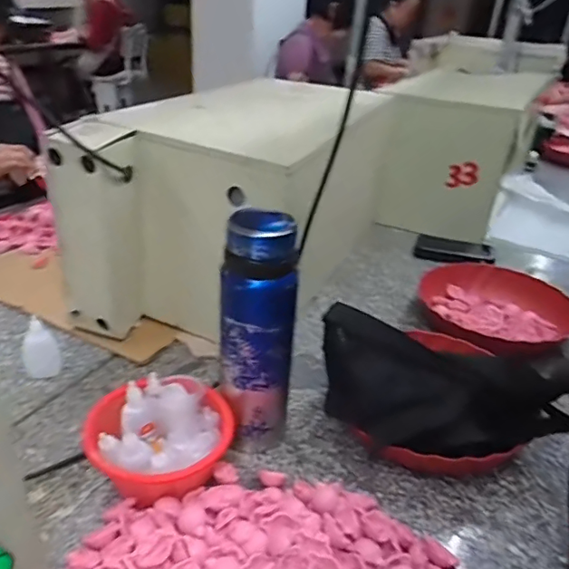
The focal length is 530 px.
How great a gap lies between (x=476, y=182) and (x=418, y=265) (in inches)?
8.97

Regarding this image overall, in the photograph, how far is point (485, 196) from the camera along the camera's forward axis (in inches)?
45.37

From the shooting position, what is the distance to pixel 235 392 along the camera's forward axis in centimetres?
57.9

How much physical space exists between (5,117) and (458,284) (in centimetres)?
114.6

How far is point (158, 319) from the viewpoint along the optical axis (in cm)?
82.4

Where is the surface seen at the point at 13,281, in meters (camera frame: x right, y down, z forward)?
(-0.481, -0.005, 0.915)

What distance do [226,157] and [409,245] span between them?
61.1 centimetres

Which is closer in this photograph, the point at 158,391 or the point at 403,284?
the point at 158,391

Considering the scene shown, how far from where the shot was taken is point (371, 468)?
0.596m

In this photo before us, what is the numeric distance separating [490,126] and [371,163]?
23.8 centimetres

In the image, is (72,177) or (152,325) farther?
(152,325)

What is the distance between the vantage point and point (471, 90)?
1.419m

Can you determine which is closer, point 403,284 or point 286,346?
point 286,346

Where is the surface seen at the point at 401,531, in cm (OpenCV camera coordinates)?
(11.3, 23.8, 49.7)

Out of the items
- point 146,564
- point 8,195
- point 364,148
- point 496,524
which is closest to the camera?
point 146,564

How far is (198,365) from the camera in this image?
738 mm

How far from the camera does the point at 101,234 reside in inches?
27.12

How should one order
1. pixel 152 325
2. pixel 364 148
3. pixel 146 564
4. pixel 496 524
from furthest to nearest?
pixel 364 148
pixel 152 325
pixel 496 524
pixel 146 564

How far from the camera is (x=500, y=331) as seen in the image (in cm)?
85.3

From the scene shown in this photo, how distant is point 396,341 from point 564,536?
259mm

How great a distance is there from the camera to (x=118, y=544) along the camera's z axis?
18.53 inches

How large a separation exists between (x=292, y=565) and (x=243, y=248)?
0.287 m

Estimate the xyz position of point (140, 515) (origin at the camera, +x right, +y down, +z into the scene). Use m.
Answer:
(-0.140, 0.226, 0.493)
